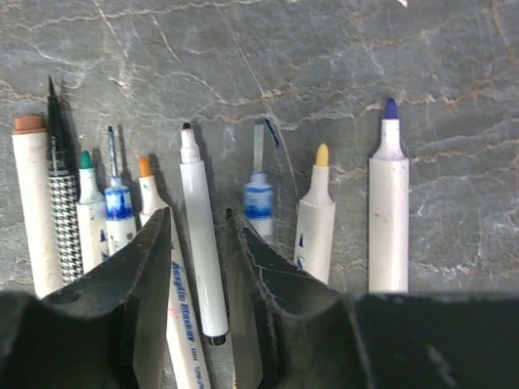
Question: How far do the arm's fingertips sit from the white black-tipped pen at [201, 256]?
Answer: 0.022 metres.

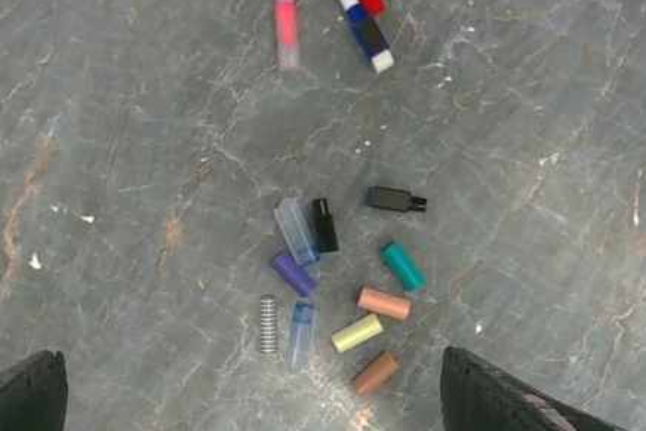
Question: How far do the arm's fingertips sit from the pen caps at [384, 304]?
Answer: 0.253 metres.

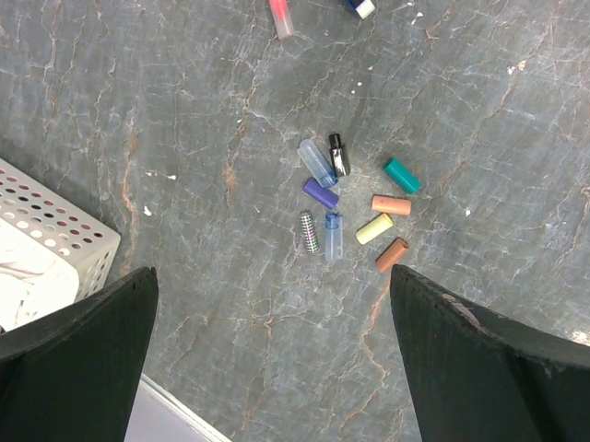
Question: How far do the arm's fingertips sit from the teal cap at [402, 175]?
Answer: 0.196 metres.

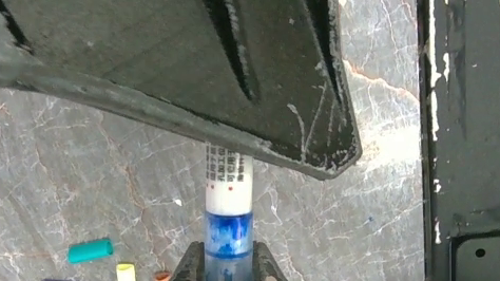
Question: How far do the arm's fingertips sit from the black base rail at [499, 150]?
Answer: 0.213 metres.

